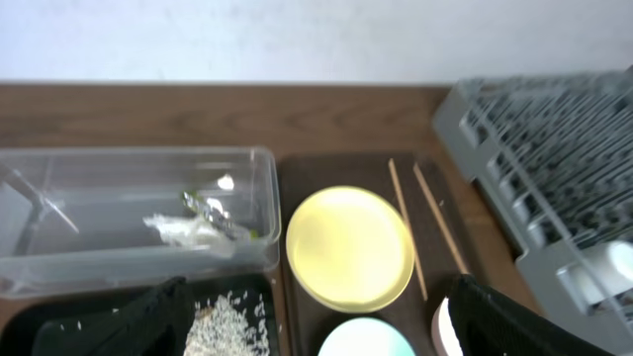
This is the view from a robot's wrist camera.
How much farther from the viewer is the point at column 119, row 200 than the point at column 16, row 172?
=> 7.4 cm
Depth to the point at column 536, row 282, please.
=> 47.5 cm
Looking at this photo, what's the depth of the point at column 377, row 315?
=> 42.3 cm
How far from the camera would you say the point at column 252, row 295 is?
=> 40.8 cm
